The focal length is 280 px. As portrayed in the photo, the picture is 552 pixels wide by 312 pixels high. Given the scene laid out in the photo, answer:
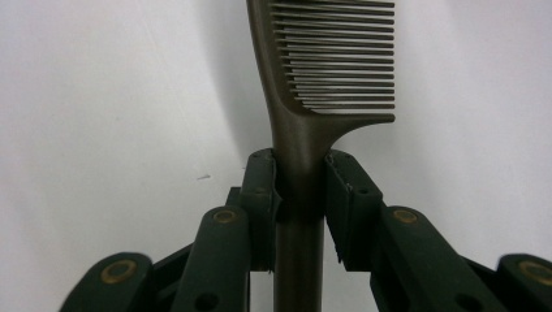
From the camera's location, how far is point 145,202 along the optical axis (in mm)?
129

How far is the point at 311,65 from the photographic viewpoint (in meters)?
0.089

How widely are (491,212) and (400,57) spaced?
0.292ft

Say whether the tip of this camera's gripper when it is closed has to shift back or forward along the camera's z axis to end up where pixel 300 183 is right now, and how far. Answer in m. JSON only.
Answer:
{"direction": "back", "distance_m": 0.021}

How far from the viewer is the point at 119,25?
0.124 metres

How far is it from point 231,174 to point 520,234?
0.146 metres

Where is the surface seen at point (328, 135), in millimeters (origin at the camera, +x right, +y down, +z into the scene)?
(17, -6, 91)

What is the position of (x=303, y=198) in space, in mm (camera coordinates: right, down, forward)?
(9, 14, 91)

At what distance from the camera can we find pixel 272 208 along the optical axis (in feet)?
0.247

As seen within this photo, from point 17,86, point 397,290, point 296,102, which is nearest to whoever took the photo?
point 397,290

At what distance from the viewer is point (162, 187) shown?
0.129 meters

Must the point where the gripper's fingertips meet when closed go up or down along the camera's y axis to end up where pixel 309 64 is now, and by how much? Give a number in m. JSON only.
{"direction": "up", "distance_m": 0.035}

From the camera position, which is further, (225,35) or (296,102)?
(225,35)

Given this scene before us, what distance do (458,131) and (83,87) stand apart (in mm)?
175

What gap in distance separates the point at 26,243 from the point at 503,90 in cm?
23.5

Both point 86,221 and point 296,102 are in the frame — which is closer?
point 296,102

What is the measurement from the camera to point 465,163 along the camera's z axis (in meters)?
0.137

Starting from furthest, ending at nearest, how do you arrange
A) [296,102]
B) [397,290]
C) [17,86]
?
[17,86]
[296,102]
[397,290]

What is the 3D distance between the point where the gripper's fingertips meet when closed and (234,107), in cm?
4.3

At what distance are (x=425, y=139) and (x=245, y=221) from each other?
0.106 metres

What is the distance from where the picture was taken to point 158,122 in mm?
128

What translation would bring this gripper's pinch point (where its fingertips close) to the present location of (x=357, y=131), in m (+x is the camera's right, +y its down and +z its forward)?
(0.030, -0.018, 0.021)

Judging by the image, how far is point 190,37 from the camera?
0.126m

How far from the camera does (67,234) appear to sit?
0.128 metres

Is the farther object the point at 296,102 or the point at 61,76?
the point at 61,76

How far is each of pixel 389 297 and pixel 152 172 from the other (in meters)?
0.108

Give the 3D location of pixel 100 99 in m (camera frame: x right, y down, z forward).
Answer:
(-0.078, -0.025, 0.126)
